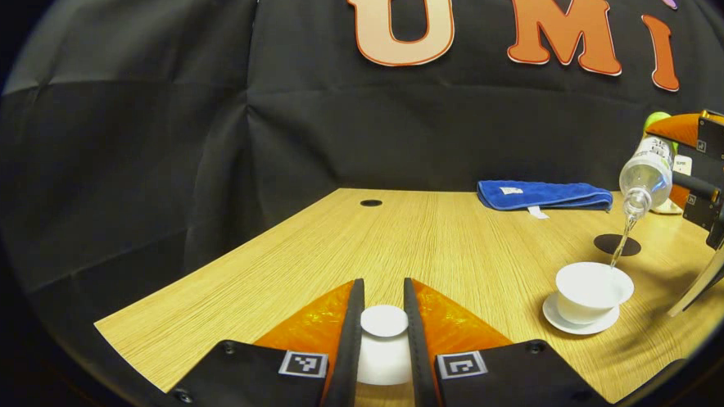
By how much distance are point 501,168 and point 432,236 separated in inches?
13.96

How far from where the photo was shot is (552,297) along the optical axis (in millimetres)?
211

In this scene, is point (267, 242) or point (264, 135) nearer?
point (267, 242)

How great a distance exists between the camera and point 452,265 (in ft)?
1.15

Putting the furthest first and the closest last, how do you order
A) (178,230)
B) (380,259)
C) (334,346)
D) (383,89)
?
1. (383,89)
2. (178,230)
3. (380,259)
4. (334,346)

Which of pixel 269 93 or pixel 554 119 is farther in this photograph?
pixel 269 93

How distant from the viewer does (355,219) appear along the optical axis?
1.826 feet

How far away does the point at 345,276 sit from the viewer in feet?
1.08

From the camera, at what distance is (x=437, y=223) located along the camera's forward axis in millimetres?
521

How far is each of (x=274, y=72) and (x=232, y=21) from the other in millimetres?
234

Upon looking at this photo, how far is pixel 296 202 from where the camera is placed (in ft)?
2.61

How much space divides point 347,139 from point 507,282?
22.71 inches

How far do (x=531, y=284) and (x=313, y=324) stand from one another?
0.963 ft

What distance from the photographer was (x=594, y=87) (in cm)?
42.3

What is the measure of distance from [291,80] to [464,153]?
545 millimetres

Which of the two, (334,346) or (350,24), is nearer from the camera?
(334,346)

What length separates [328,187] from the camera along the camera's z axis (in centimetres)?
78.7

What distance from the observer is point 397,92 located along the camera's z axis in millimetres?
623

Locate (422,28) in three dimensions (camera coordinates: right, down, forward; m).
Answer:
(0.151, -0.518, 0.529)

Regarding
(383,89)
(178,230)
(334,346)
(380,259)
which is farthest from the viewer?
(383,89)

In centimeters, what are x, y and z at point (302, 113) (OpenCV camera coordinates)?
(-17.3, -28.5, 69.0)

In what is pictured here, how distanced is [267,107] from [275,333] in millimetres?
739

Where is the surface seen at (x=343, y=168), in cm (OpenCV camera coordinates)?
(-5.4, -11.5, 75.2)
